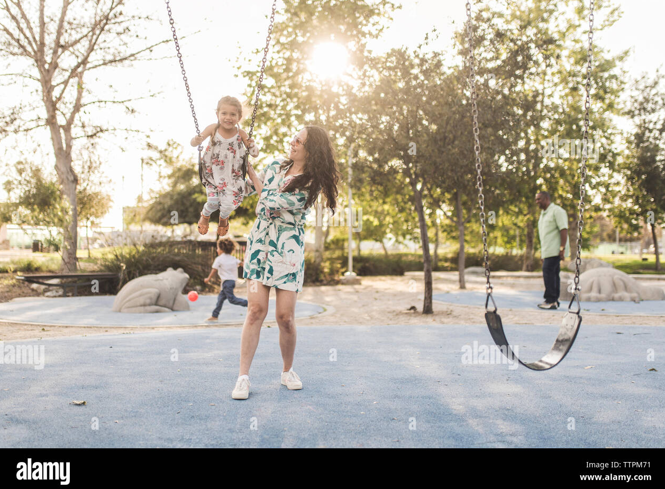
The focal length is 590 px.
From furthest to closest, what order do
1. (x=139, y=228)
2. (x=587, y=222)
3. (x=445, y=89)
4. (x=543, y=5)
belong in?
(x=587, y=222), (x=543, y=5), (x=139, y=228), (x=445, y=89)

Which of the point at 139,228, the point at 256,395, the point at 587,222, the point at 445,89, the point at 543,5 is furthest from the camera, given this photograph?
the point at 587,222

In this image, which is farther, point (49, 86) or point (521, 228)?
point (521, 228)

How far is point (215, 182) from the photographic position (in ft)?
15.5

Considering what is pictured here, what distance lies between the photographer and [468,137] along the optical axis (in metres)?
11.6

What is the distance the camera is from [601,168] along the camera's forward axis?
2680 cm

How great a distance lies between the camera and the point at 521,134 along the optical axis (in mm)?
17320

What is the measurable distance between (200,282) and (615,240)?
2817 inches

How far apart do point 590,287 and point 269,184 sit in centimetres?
1170

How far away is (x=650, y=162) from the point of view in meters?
26.8

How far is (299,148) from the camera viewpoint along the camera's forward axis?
4475 mm

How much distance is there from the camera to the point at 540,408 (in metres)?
4.19

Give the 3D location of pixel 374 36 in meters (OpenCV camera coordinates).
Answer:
(1.41, -7.00, 19.83)

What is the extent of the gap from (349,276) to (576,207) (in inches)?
433

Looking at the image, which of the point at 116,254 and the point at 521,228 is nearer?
the point at 116,254

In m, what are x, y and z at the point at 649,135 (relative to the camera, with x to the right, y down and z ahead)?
(14.63, -5.06, 27.17)

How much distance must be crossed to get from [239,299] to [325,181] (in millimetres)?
6643

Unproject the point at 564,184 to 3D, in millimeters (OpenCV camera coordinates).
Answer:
(10421, -2690, 26483)

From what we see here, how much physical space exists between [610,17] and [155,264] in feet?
78.4

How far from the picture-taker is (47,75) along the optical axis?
1795cm

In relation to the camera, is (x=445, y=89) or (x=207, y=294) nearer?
(x=445, y=89)

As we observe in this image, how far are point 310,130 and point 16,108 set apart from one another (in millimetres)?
17238
